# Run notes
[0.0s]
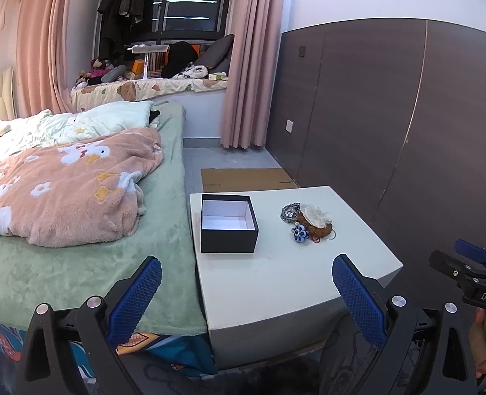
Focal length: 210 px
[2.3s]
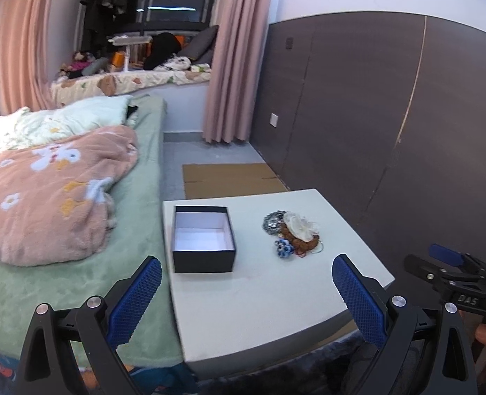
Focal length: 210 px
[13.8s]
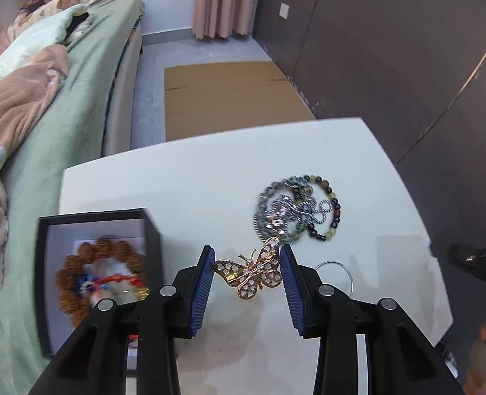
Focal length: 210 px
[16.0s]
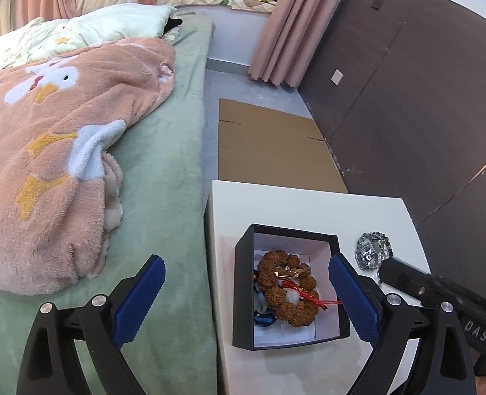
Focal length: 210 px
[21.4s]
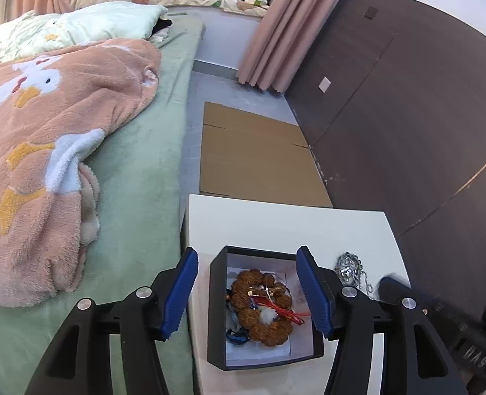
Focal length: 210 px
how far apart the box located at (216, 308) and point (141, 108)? Approx. 14.0 in
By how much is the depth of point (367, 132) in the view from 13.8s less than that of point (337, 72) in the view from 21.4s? 31.1 in
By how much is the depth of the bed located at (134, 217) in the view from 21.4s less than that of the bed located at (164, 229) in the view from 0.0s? 8.0 in
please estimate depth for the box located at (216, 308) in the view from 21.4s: Approx. 7.1 in
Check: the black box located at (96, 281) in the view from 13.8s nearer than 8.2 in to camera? Yes
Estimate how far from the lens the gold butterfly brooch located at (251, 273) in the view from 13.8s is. Approx. 4.7 in
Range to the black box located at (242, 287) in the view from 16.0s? Approx. 7.5 in
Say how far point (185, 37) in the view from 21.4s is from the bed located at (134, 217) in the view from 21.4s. Approx. 32.7 in
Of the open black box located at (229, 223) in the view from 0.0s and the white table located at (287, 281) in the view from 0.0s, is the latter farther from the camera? No
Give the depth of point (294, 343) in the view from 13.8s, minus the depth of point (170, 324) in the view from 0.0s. -4.4 in
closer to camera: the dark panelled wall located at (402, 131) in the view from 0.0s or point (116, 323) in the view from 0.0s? Point (116, 323) in the view from 0.0s
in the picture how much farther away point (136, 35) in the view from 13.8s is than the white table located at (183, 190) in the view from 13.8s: Approx. 24.6 in
